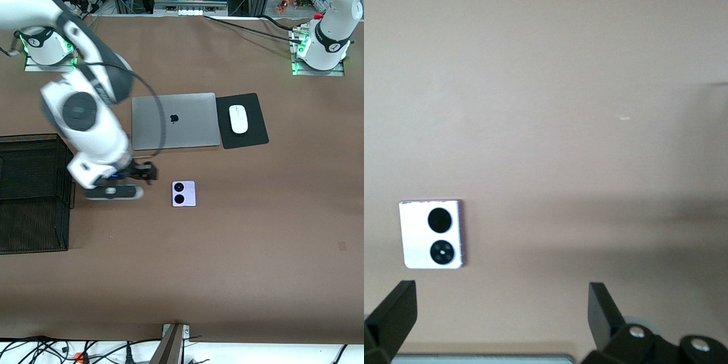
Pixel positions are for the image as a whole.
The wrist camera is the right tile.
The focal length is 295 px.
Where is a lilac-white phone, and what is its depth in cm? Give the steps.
Position in the image: (433, 233)
Endpoints: (430, 200), (432, 268)
Size in pixels = √((432 − 430)² + (268 − 200)²) = 68 px
Actual size ≈ 8.7 cm
Distance from the camera = focal length × actual size / size in pixels = 295 × 8.7 / 68 = 37.7 cm
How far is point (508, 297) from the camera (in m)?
0.37
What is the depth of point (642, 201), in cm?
34.4
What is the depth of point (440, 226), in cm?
36.3
